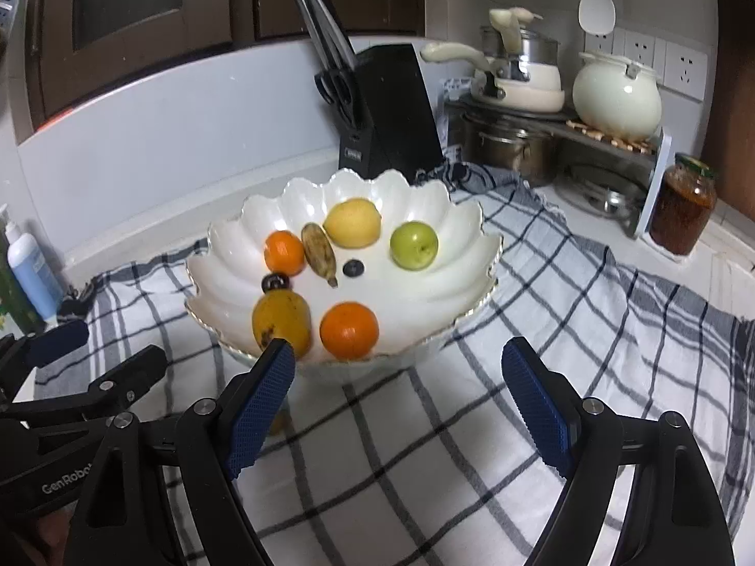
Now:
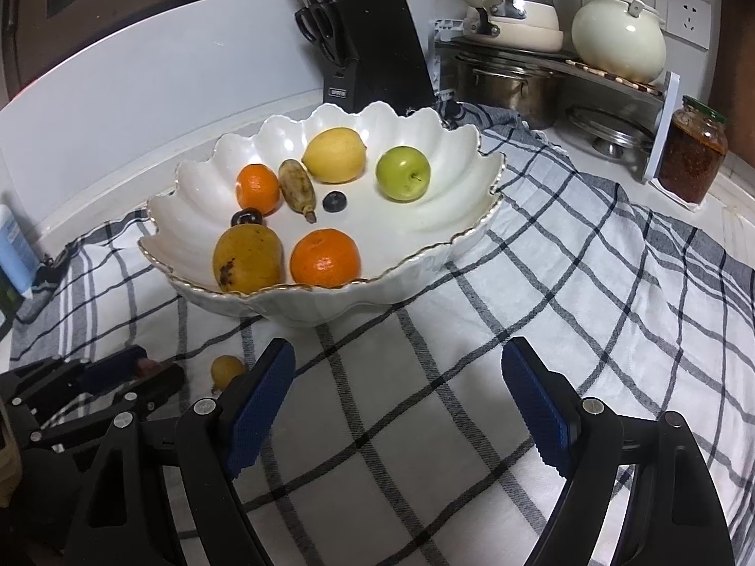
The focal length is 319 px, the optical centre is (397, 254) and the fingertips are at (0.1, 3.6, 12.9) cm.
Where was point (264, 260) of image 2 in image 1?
[299, 327]
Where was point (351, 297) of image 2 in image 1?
[375, 366]
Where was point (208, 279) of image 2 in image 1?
[248, 340]
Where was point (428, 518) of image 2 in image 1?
[430, 532]
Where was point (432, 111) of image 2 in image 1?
[440, 184]
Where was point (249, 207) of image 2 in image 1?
[278, 271]
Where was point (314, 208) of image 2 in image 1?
[335, 273]
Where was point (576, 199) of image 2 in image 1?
[567, 264]
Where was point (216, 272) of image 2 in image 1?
[257, 336]
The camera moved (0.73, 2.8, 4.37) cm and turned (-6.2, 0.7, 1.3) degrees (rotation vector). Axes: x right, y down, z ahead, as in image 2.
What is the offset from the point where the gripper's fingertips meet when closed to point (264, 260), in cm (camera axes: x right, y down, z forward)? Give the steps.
Match in image 1: (299, 327)
Lens distortion: small
With the camera's turn undone = (299, 327) rotated by (6.2, -0.7, -1.3) degrees = (298, 294)
Parallax in x = 298 − 264 = 34 px
Pixels from centre = 298 − 397 = -99 px
Depth = (focal length × move right − pixels from centre × move ahead) ÷ parallax = (319 × 0.73 − (-99) × 4.37) ÷ 34 = (232.87 − (-432.63)) ÷ 34 = 665.5 ÷ 34 = 19.6 cm
Right of the camera ≈ -8.7 cm
Down from the camera ≈ 0.4 cm
From the fingertips = (right, down, depth) − fingertips = (-8.7, 0.4, 19.6) − (0.1, 3.6, 12.9) = (-8.8, -3.2, 6.7) cm
Is that point where the fingertips would close? no
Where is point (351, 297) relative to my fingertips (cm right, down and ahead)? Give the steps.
Match in image 1: (375, 366)
Lens distortion: too large to triangulate
Depth ≈ 14.7 cm
Right of the camera = (x − centre x) × depth ÷ focal length = (351 − 397) × 14.7 ÷ 319 = -2.1 cm
Down from the camera = (y − centre y) × depth ÷ focal length = (297 − 254) × 14.7 ÷ 319 = 2.0 cm
From the fingertips = (right, down, depth) − fingertips = (-2.1, 2.0, 14.7) − (0.1, 3.6, 12.9) = (-2.2, -1.6, 1.8) cm
Is that point where the fingertips would close? no
